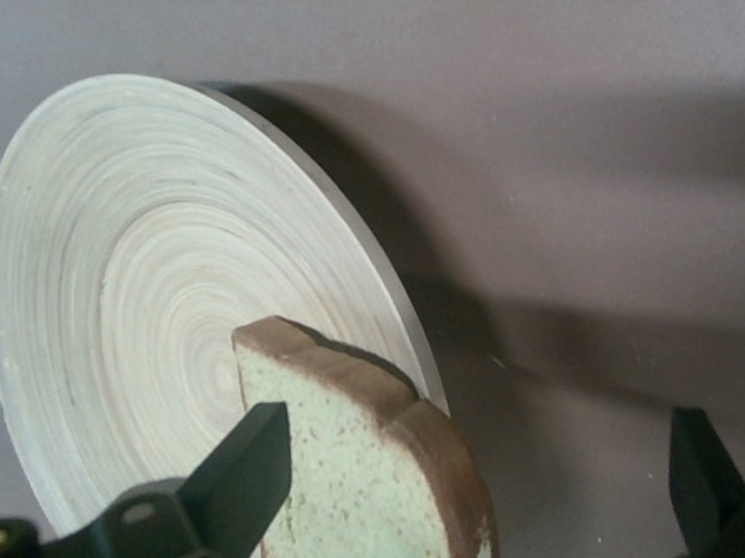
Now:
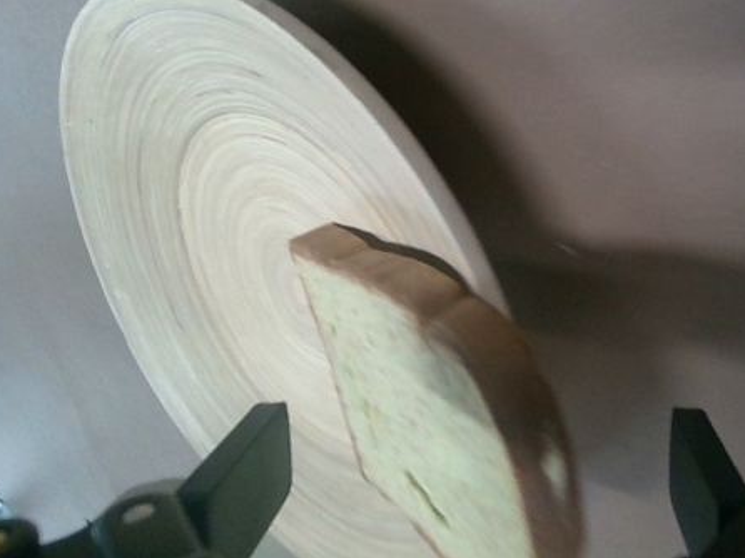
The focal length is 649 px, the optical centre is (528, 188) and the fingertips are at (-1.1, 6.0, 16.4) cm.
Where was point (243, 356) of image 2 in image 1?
[139, 439]
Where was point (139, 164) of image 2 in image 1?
[70, 235]
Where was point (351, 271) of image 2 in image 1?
[305, 367]
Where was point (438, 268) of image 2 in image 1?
[388, 370]
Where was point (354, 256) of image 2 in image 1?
[305, 352]
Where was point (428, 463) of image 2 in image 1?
[354, 553]
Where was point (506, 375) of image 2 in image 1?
[455, 475]
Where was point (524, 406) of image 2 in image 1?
[467, 503]
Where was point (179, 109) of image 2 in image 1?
[133, 190]
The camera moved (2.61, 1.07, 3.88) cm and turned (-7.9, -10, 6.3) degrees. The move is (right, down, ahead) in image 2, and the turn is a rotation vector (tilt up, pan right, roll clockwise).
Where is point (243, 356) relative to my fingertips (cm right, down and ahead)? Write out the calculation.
Match in image 1: (139, 439)
Lens distortion: small
Without the rotation = (139, 439) rotated by (7.9, 10, -6.3) degrees = (313, 356)
Shift in x = 313 − 243 = 70 px
Pixels from centre = 313 − 528 = -215 px
Depth = (focal length × move right − pixels from centre × move ahead) ÷ shift = (649 × 2.61 − (-215) × 3.88) ÷ 70 = (1693.89 − (-834.2)) ÷ 70 = 2528.09 ÷ 70 = 36.1 cm
Right of the camera ≈ -16.0 cm
Down from the camera ≈ 9.4 cm
Offset = (right, down, depth) − fingertips = (-16.0, 9.4, 36.1) − (-1.1, 6.0, 16.4) = (-14.9, 3.4, 19.7) cm
If I closed now, would that point be between the fingertips? no
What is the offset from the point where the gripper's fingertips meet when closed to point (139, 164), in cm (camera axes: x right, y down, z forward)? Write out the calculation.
Match in image 1: (70, 235)
Lens distortion: small
Without the rotation = (70, 235) rotated by (7.9, 10, -6.3) degrees = (226, 184)
Shift in x = 226 − 139 = 87 px
Pixels from centre = 226 − 528 = -302 px
Depth = (focal length × move right − pixels from centre × move ahead) ÷ shift = (649 × 2.61 − (-302) × 3.88) ÷ 87 = (1693.89 − (-1171.76)) ÷ 87 = 2865.65 ÷ 87 = 32.9 cm
Right of the camera ≈ -20.0 cm
Down from the camera ≈ -1.2 cm
Offset = (right, down, depth) − fingertips = (-20.0, -1.2, 32.9) − (-1.1, 6.0, 16.4) = (-18.9, -7.2, 16.5) cm
If I closed now, would that point be between the fingertips? no
